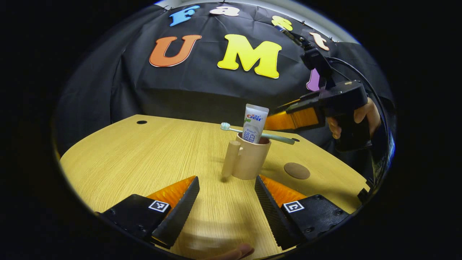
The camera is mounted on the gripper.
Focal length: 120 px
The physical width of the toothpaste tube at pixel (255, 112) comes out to 3 centimetres.
